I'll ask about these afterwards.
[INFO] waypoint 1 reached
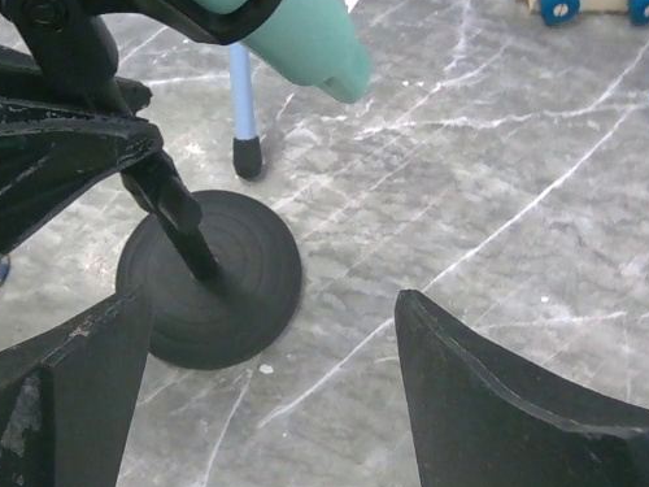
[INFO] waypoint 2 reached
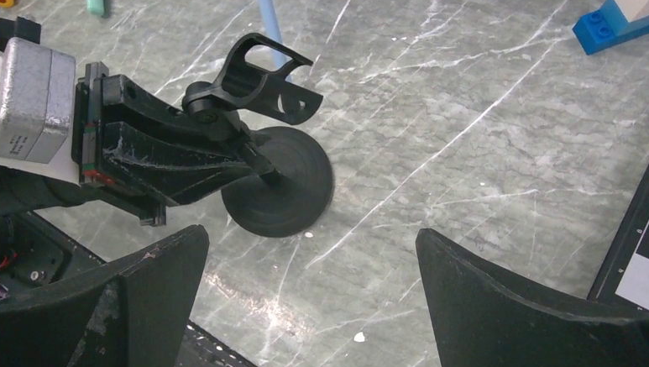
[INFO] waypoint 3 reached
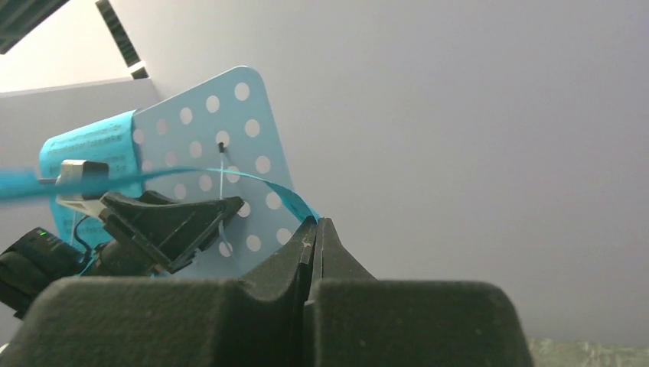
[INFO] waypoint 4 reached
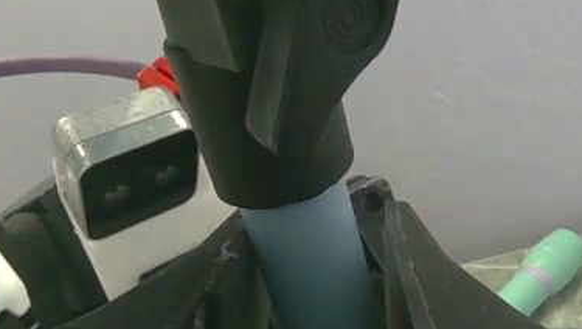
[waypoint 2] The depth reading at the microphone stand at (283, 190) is 36.4 centimetres.
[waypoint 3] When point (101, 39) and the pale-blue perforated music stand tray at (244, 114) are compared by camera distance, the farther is point (101, 39).
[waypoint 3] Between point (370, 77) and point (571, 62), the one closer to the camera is point (571, 62).
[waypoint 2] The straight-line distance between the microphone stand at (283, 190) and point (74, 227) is 26.7 centimetres.
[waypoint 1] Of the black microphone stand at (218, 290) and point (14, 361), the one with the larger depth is the black microphone stand at (218, 290).
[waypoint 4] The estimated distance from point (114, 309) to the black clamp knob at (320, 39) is 4.4 centimetres.
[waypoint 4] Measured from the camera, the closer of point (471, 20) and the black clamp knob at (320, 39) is the black clamp knob at (320, 39).
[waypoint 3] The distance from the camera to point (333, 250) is 10.0 centimetres.
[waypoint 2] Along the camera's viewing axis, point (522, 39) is 36.3 centimetres out.
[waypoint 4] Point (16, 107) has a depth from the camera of 69.8 centimetres.
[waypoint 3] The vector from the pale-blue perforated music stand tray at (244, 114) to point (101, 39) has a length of 106.7 centimetres.
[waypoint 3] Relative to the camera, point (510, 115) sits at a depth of 63.3 centimetres.
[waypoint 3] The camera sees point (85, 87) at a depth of 91.0 centimetres.
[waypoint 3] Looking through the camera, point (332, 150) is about 85.1 centimetres away.
